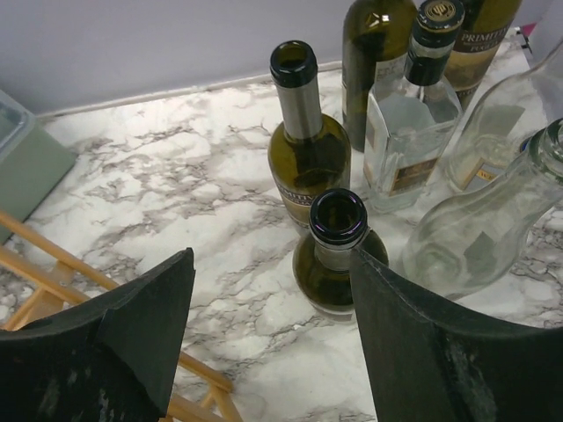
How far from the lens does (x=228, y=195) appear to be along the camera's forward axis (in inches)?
20.05

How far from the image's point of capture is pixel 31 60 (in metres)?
0.533

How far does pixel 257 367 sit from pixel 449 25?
1.287ft

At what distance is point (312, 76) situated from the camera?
0.211 meters

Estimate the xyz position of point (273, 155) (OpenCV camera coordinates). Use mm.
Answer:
(-9, -50, 295)

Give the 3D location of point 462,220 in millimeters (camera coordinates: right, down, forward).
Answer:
(131, 5, 251)

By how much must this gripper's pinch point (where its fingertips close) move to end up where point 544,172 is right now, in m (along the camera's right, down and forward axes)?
(0.128, -0.039, 0.010)

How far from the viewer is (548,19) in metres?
0.518

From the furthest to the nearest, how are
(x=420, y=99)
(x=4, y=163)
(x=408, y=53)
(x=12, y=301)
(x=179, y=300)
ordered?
(x=12, y=301), (x=4, y=163), (x=420, y=99), (x=408, y=53), (x=179, y=300)

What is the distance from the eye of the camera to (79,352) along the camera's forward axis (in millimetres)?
67

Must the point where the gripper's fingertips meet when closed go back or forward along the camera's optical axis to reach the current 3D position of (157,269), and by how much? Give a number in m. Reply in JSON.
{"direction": "back", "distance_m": 0.027}

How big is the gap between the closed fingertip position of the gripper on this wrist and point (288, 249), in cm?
31.8

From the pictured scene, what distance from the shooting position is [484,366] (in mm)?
50

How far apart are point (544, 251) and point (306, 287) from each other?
33.7 cm

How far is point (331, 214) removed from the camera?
17.0cm

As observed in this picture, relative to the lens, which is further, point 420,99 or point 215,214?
point 215,214

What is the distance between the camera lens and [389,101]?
0.295 metres

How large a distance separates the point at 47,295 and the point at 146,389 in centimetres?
28.3

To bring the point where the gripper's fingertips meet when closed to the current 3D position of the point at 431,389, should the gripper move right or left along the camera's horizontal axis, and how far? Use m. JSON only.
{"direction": "right", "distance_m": 0.034}

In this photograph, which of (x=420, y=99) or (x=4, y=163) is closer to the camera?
(x=420, y=99)

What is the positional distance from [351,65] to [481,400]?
0.361 metres

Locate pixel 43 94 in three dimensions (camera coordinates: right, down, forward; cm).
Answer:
(-42.2, -20.9, 59.7)

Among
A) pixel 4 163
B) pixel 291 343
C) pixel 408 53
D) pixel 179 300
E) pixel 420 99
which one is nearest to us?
pixel 179 300

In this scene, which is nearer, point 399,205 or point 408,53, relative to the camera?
point 408,53

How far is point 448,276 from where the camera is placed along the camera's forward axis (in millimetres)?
299

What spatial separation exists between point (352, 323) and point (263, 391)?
0.134m

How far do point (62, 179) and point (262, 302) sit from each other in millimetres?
403
